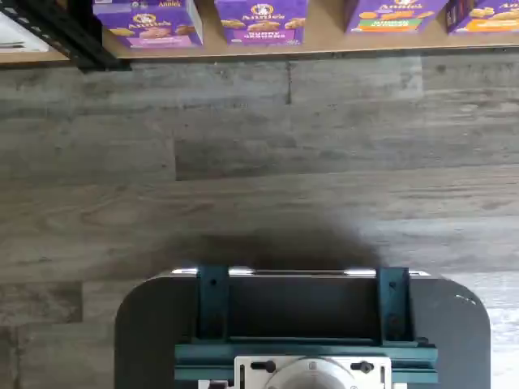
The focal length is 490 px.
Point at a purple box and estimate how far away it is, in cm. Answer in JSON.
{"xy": [274, 23], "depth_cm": 80.6}
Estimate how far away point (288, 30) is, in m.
0.837
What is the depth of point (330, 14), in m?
0.918
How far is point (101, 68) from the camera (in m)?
0.989
